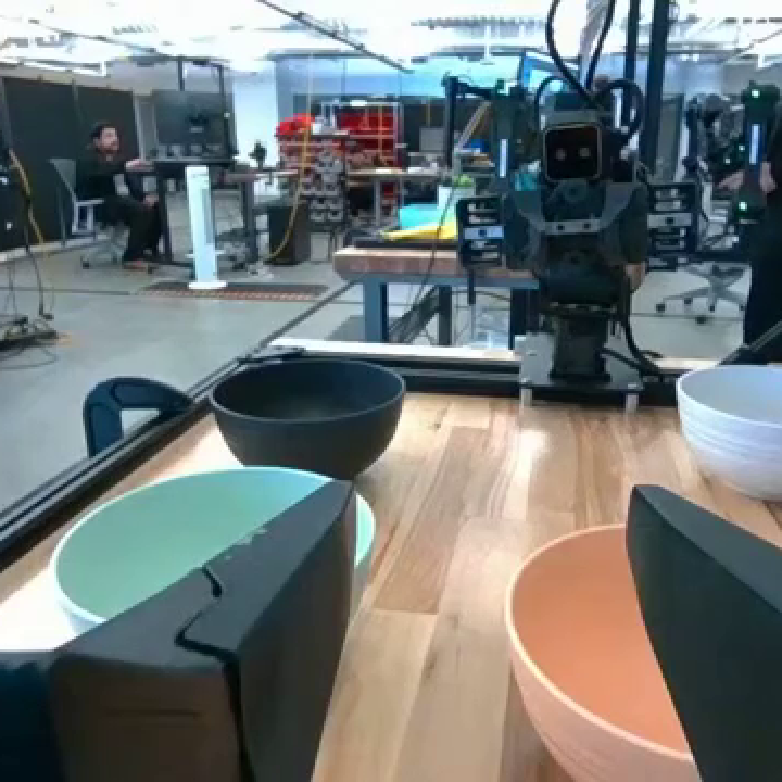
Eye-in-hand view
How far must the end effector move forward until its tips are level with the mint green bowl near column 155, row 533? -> 239 mm or so.
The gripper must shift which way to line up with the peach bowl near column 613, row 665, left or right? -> It's right for the peach bowl near column 613, row 665.
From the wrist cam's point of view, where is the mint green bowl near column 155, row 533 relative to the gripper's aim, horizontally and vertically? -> Move 168 mm left and 146 mm down.
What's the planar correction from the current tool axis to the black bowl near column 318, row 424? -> You'd move 96 mm left and 127 mm down.
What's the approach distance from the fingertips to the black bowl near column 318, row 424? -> 352 mm forward.
